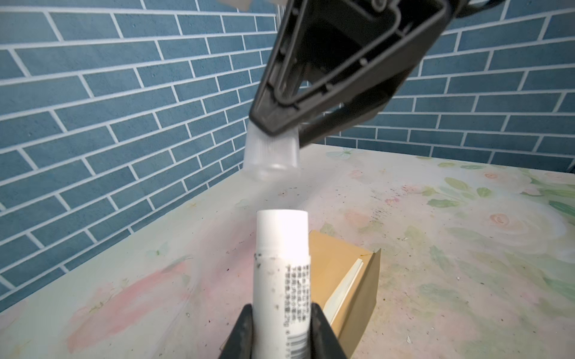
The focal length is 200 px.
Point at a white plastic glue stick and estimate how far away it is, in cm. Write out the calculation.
Location: (282, 294)
Edge pixels: (253, 284), (309, 285)
Size in pixels = sqrt((309 - 253)^2 + (285 - 284)^2) = 56 px
Real size ≈ 2.2 cm
Distance = focal length * real size / size in pixels = 200 * 2.2 / 56 = 7.9 cm
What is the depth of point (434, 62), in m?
0.493
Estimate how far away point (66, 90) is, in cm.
35.4
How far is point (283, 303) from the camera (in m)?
0.073
